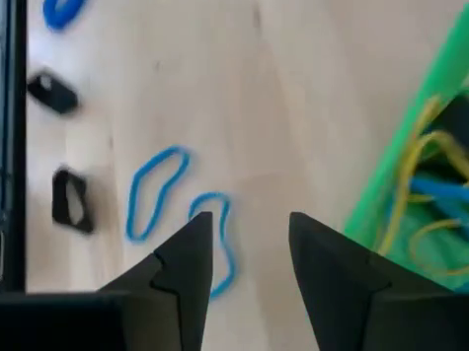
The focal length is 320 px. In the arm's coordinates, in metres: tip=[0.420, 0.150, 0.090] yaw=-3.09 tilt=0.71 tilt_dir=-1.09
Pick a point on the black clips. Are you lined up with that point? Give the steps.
Black clips: pixel (71, 198)
Going straight down, the gripper lands at: (295, 242)
Offset right in the image ≈ -0.166 m
Offset up in the image ≈ 0.035 m
Image right, in the arm's axes = (cos(yaw), sin(yaw)) = (cos(-3.09), sin(-3.09)) = (-0.999, -0.052)
Image up, in the arm's axes = (-sin(yaw), cos(yaw)) = (0.052, -0.999)
Move = offset right × image right + offset up × image up = -0.166 × (-0.999, -0.052) + 0.035 × (0.052, -0.999) = (0.168, -0.026) m
Goal = tip + move = (0.420, 0.150) + (0.168, -0.026) = (0.588, 0.124) m
Distance to move = √(0.168² + (-0.026)²) = 0.170 m
Lined up (within 0.02 m)? 0.170 ≥ 0.02, so no
